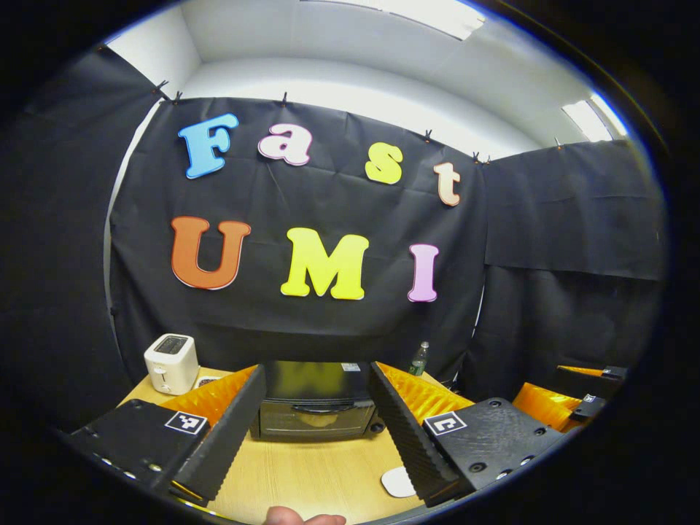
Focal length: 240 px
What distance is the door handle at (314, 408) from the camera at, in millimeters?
358 mm.

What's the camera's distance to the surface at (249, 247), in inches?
30.1 in.

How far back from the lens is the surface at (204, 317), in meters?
0.694 m.

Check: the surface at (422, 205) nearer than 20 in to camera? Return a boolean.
False

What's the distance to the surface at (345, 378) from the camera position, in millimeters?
486 mm.

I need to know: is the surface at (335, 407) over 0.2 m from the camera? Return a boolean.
True

